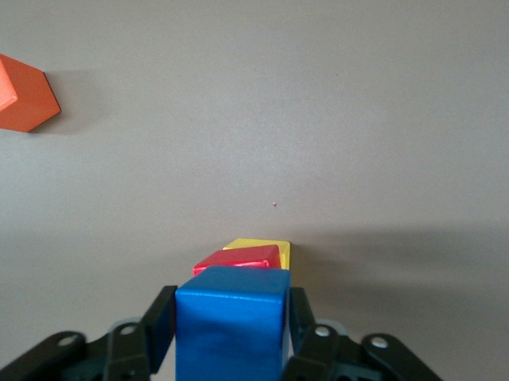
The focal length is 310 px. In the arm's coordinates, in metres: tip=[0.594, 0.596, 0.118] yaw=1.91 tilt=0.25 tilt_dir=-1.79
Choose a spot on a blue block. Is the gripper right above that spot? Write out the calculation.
Blue block: at (232, 335)
Going straight down, the gripper lands at: (236, 303)
Gap right in the image ≈ 0.008 m
Gap up in the image ≈ -0.003 m
Image right, in the arm's axes = (cos(yaw), sin(yaw)) = (cos(1.91), sin(1.91)) = (-0.333, 0.943)
Image up, in the arm's axes = (-sin(yaw), cos(yaw)) = (-0.943, -0.333)
Move = gap right · image right + gap up · image up = 0.008 · (-0.333, 0.943) + (-0.003) · (-0.943, -0.333) = (0.000, 0.009) m
Goal = tip + move = (0.594, 0.596) + (0.000, 0.009) = (0.594, 0.605) m
Distance to move = √(0.000² + 0.009²) = 0.009 m
Lined up (within 0.02 m)? 0.009 < 0.02, so yes
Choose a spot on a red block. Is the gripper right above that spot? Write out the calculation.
Red block: at (260, 255)
Going straight down, the gripper lands at: (236, 303)
Gap right in the image ≈ 0.010 m
Gap up in the image ≈ 0.021 m
Image right, in the arm's axes = (cos(yaw), sin(yaw)) = (cos(1.91), sin(1.91)) = (-0.333, 0.943)
Image up, in the arm's axes = (-sin(yaw), cos(yaw)) = (-0.943, -0.333)
Move = gap right · image right + gap up · image up = 0.010 · (-0.333, 0.943) + 0.021 · (-0.943, -0.333) = (-0.023, 0.002) m
Goal = tip + move = (0.594, 0.596) + (-0.023, 0.002) = (0.571, 0.598) m
Distance to move = √((-0.023)² + 0.002²) = 0.023 m
Lined up (within 0.02 m)? 0.023 ≥ 0.02, so no
